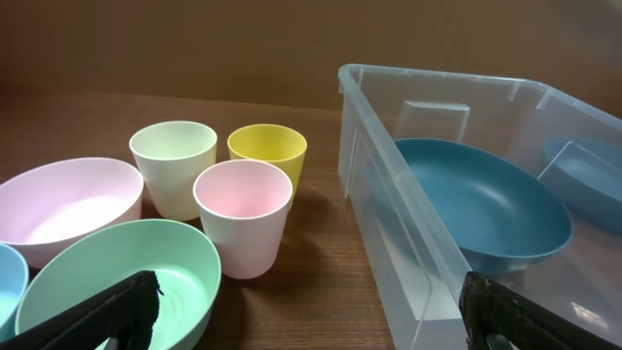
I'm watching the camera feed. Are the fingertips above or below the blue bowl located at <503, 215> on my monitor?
below
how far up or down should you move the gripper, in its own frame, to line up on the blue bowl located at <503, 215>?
down: 4.6 inches
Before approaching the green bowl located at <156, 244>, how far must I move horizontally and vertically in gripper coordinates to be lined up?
left: 5.1 inches, down: 3.7 inches
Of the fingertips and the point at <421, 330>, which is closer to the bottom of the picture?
the point at <421, 330>
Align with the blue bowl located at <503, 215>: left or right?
right
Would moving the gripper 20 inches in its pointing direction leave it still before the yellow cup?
nope
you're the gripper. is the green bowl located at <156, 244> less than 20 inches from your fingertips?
yep
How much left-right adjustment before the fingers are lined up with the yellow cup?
left: 1.8 inches
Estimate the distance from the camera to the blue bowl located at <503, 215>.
about 13.4 inches
